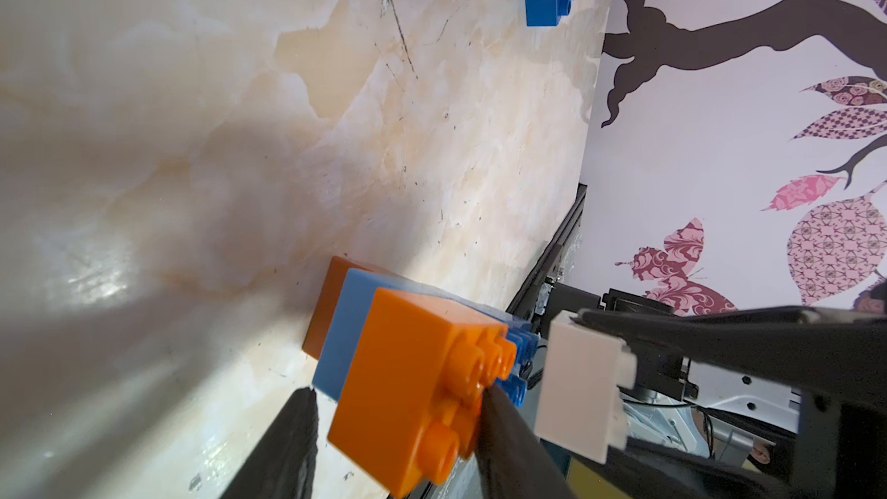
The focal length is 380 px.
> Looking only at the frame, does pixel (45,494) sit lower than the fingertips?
yes
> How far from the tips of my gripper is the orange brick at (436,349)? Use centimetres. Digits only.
3.4
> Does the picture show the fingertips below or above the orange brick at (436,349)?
below
